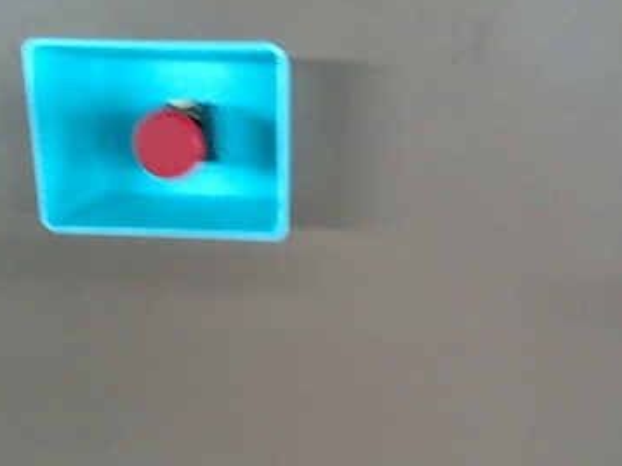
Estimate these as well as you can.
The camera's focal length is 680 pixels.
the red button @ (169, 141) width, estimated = 3.9 centimeters
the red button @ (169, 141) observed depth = 36.7 centimeters
